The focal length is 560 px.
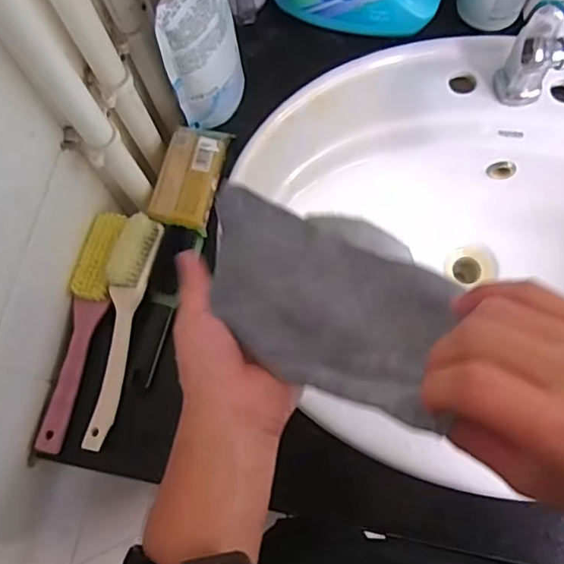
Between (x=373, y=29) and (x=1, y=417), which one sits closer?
(x=1, y=417)

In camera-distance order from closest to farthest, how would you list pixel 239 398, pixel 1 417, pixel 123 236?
pixel 239 398
pixel 1 417
pixel 123 236

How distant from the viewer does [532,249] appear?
2.090 ft

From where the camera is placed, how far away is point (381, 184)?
623mm

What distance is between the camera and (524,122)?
1.941ft

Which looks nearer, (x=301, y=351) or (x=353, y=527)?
(x=301, y=351)

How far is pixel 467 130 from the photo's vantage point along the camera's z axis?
0.602 m

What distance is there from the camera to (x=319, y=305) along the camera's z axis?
0.342 metres

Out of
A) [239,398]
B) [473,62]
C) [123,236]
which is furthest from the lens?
[473,62]

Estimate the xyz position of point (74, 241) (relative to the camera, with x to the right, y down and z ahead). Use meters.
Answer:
(-0.193, -0.038, 0.517)

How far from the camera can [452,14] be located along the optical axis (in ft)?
2.014

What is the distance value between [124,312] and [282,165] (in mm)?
210

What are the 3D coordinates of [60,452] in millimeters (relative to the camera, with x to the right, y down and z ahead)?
(-198, 152, 488)

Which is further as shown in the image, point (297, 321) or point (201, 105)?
point (201, 105)

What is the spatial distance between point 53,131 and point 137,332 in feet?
0.612

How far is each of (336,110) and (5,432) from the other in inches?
16.94

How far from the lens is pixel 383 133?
1.951 ft

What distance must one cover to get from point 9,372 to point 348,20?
0.475 m

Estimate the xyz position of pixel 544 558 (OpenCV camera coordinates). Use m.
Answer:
(0.220, 0.232, 0.459)

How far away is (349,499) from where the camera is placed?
491 millimetres

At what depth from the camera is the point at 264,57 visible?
0.716 m

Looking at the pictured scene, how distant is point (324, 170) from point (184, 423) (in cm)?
34.4
